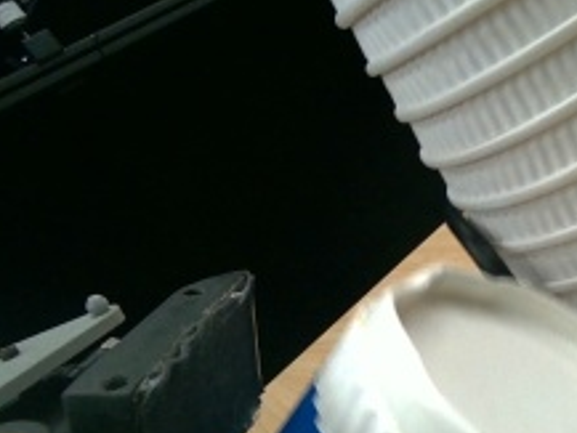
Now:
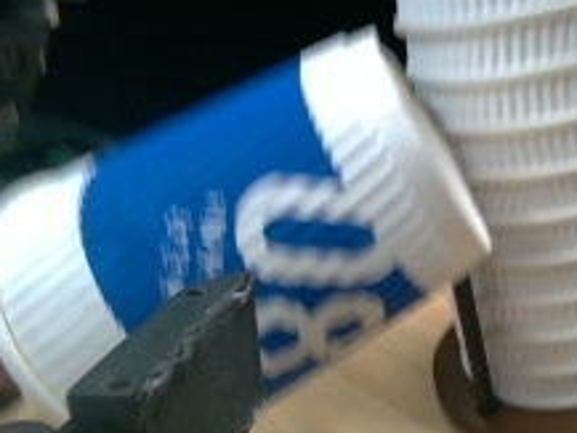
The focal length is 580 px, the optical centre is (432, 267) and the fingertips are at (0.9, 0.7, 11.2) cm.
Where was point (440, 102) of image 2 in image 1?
[490, 221]
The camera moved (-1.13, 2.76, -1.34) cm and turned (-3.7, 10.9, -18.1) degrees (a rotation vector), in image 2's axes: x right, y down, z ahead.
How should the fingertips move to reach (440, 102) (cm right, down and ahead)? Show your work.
Match in image 1: (490, 221)
Lens distortion: small
With the camera's turn undone = (490, 221) rotated by (3.7, -10.9, 18.1) degrees = (399, 187)
Shift in y = 187 - 102 = 85 px
Pixels from centre = 187 - 267 = -80 px
Depth = (focal length × move down - pixels from centre × move ahead) / shift = (580 × 2.76 - (-80) × (-1.34)) / 85 = (1600.8 - 107.2) / 85 = 1493.6 / 85 = 17.6 cm
Right of the camera = (x - centre x) × depth / focal length = (440 - 432) × 17.6 / 580 = 0.2 cm
Down from the camera = (y - centre y) × depth / focal length = (102 - 267) × 17.6 / 580 = -5.0 cm
Offset = (right, down, depth) - fingertips = (0.2, -5.0, 17.6) - (0.9, 0.7, 11.2) = (-0.7, -5.7, 6.4) cm
Would the fingertips close on that exact spot? no
